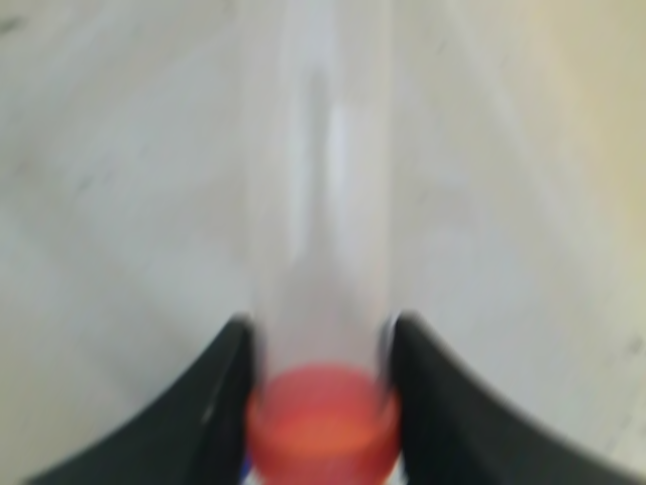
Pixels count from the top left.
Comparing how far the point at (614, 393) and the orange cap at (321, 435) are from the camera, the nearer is the orange cap at (321, 435).
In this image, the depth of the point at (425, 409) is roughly 9 cm.
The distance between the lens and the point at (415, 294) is 15 cm.
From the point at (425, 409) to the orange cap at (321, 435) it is 2 cm.
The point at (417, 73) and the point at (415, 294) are 6 cm apart.
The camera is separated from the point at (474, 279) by 15 cm.
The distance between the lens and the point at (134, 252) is 14 cm.
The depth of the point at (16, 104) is 13 cm.
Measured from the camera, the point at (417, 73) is 13 cm away.
